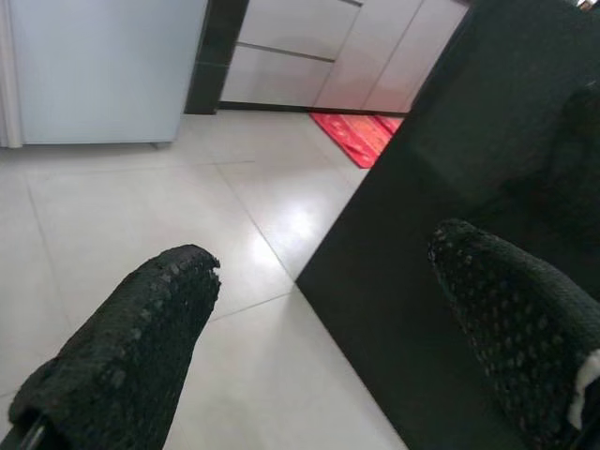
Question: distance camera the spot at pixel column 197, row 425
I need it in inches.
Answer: 30.1 inches.

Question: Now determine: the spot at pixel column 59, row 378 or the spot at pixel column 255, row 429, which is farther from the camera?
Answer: The spot at pixel column 255, row 429.

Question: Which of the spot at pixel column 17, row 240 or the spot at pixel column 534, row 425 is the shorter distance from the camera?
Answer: The spot at pixel column 534, row 425.

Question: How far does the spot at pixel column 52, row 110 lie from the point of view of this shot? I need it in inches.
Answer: 38.2 inches.

